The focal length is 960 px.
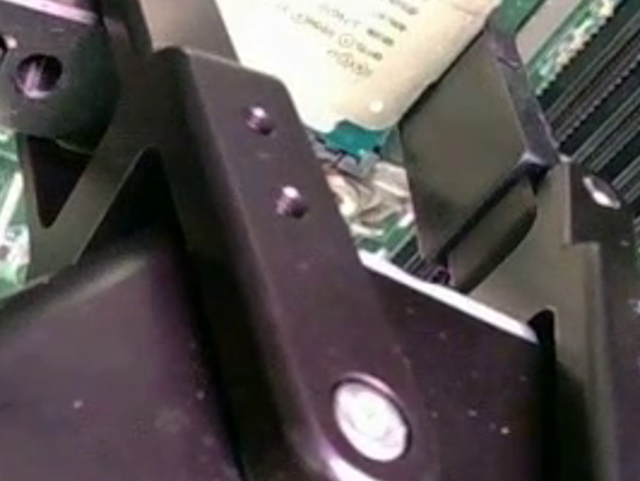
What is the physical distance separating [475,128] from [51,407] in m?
0.102

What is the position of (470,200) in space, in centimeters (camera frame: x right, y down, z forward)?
(2.3, -0.6, 14.9)

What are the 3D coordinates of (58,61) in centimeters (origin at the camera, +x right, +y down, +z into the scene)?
(-3.3, -2.3, 11.9)

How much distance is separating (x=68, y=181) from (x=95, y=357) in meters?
0.058

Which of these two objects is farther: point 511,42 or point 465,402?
point 511,42

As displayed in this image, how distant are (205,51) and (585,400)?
54mm

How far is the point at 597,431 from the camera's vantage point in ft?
0.294

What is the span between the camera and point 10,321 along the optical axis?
0.238ft

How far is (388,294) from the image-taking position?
98mm

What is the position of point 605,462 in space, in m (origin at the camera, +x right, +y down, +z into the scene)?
(0.025, 0.020, 0.086)

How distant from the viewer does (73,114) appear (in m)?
0.123

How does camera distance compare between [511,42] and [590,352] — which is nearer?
[590,352]

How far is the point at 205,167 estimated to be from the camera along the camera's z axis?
0.086 metres

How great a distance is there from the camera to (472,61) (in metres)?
0.155

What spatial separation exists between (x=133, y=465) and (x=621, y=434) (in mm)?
47

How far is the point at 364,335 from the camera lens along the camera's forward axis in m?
0.079

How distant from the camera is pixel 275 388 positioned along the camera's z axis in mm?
71

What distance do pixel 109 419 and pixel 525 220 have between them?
0.083m

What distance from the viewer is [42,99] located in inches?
4.71
